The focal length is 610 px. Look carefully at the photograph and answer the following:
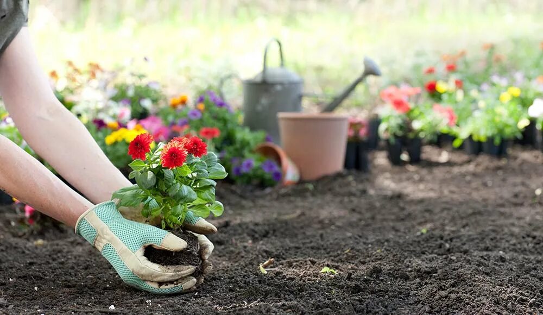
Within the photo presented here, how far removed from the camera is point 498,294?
70.3 inches

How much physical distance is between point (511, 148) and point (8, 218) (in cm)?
372

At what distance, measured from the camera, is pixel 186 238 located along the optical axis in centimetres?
182

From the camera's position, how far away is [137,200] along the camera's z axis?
1.74 metres

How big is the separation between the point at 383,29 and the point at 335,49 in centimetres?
172

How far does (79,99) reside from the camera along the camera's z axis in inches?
154

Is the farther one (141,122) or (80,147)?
(141,122)

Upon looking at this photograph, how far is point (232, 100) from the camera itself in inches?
218

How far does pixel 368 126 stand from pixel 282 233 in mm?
2161

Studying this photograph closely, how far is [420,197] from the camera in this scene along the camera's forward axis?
345cm

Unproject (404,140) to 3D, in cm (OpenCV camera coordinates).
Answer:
(100, -13, 460)

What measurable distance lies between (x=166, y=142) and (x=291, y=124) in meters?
0.83

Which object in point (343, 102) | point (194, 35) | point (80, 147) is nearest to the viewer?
point (80, 147)

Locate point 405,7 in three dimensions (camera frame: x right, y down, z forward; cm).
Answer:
(218, -242, 987)

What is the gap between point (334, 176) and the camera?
398cm

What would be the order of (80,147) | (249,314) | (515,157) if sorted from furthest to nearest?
1. (515,157)
2. (80,147)
3. (249,314)

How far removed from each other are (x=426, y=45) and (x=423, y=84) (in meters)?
1.49

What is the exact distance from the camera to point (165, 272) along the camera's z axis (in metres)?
1.72

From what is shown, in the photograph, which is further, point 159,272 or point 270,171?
point 270,171

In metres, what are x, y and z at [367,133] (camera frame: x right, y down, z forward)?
(0.70, -0.17, 4.43)

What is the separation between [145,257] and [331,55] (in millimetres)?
5351

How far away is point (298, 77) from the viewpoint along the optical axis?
170 inches

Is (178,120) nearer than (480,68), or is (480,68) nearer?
(178,120)
